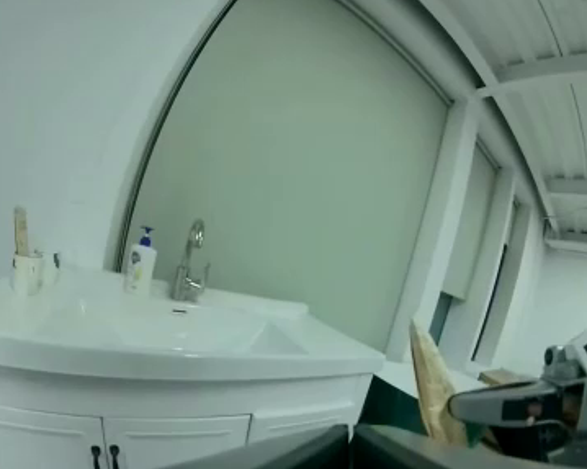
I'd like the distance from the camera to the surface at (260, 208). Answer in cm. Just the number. 110.7
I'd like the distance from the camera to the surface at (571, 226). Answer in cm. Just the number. 250.2
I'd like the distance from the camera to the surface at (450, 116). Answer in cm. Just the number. 167.6
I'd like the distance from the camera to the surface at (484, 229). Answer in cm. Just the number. 202.6
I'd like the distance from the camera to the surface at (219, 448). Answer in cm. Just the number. 39.6
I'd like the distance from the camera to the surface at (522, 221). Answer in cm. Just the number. 233.5
